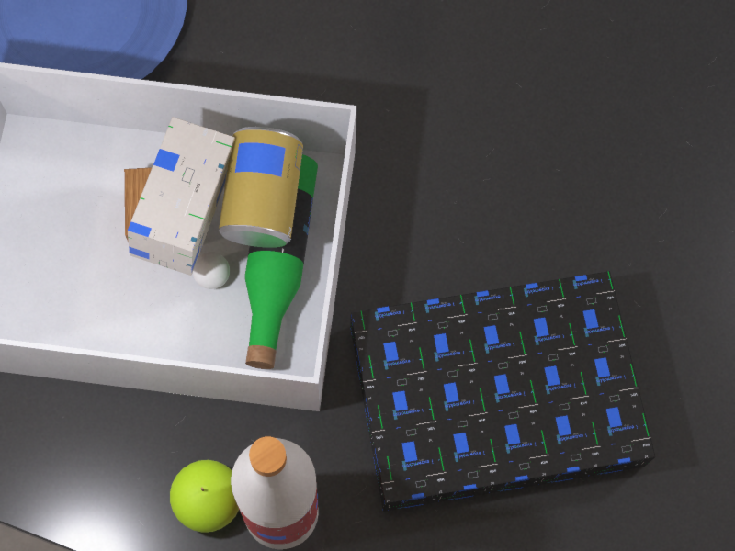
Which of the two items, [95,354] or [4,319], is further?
[4,319]

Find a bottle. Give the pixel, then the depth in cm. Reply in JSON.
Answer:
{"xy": [276, 492], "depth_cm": 115.9}

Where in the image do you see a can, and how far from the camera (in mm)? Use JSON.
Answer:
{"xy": [261, 187], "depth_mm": 1348}

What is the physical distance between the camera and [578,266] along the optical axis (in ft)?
4.84

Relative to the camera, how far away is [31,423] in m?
1.41

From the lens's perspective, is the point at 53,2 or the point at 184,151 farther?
the point at 53,2

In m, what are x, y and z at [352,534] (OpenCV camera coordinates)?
(-0.016, 0.265, 1.376)

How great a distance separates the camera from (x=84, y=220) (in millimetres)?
1476

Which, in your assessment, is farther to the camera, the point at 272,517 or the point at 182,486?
the point at 182,486

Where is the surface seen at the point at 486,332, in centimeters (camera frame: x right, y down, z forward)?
(12.3, 5.9, 139.3)

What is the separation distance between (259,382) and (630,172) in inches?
19.53

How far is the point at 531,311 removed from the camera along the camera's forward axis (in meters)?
1.40

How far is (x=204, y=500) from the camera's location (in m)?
1.32

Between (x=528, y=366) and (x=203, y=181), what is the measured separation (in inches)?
15.03

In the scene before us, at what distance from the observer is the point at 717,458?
4.626ft

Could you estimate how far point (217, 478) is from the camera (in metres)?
1.33

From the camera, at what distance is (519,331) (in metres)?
1.39

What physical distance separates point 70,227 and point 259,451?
0.49 m

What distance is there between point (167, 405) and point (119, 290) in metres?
0.14
